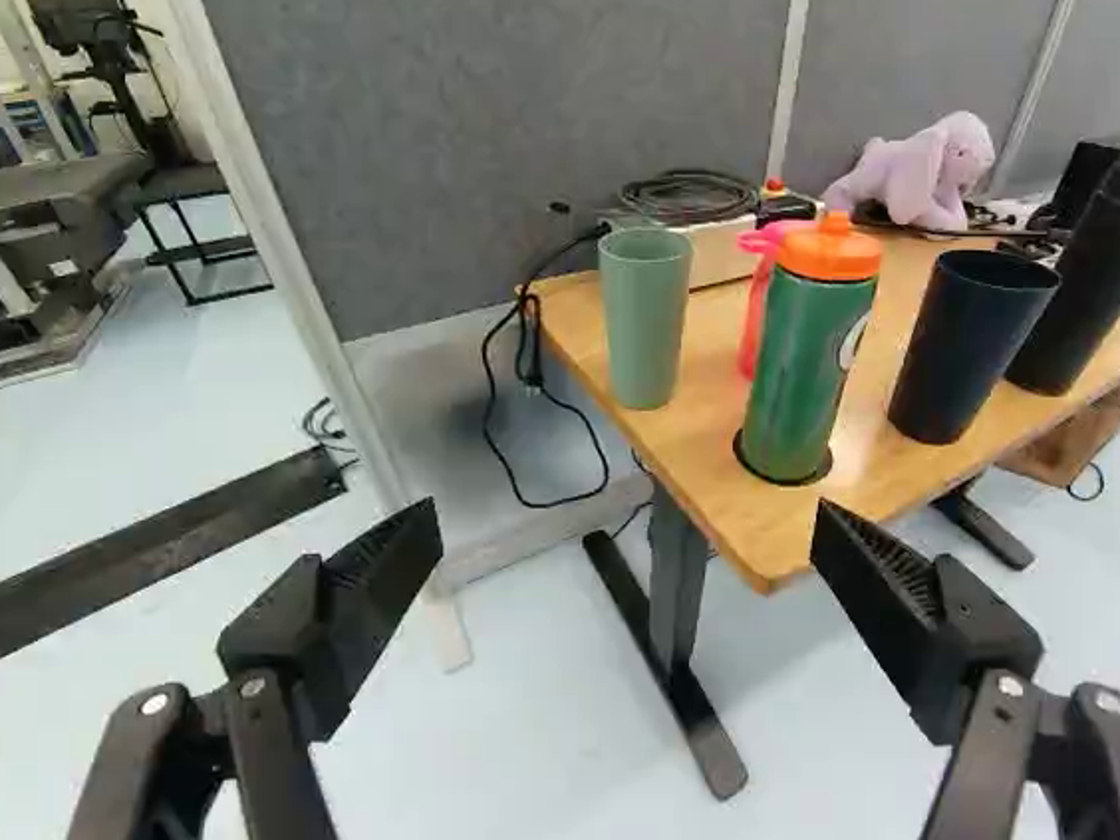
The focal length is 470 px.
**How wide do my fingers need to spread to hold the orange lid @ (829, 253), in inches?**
2.5

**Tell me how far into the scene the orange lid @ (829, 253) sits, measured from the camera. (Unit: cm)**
30.4

